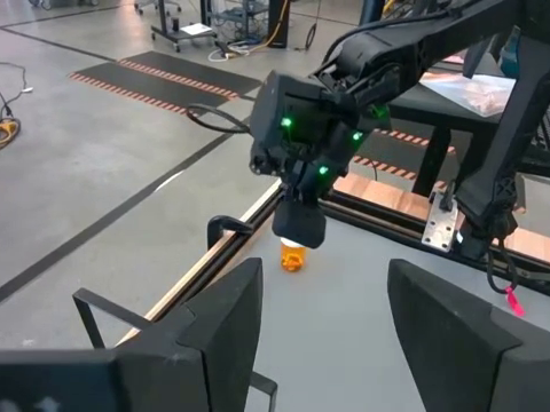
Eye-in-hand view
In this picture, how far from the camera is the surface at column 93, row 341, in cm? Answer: 38.7 centimeters
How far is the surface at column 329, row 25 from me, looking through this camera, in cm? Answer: 489.5 centimeters
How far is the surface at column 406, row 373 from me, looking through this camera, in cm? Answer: 48.3 centimeters
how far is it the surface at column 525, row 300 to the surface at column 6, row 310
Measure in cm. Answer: 172.1 centimeters
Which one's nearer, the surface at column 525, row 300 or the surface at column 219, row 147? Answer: the surface at column 525, row 300
